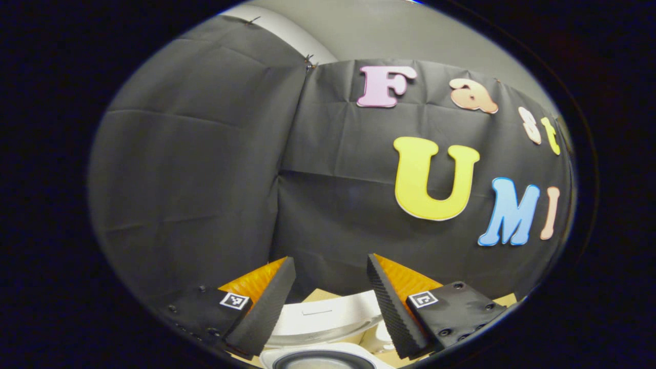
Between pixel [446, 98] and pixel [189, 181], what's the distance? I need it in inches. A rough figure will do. About 44 inches apart.
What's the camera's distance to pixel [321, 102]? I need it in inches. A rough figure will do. Close to 29 inches.
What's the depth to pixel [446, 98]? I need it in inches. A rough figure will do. Looks like 19 inches.
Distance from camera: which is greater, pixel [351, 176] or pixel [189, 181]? Pixel [351, 176], I'd say.
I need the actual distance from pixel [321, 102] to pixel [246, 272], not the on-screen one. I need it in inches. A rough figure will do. It comes to 41 inches.
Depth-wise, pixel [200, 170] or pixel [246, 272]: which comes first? The closer one is pixel [200, 170].
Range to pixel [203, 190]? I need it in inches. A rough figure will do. Estimated at 18 inches.
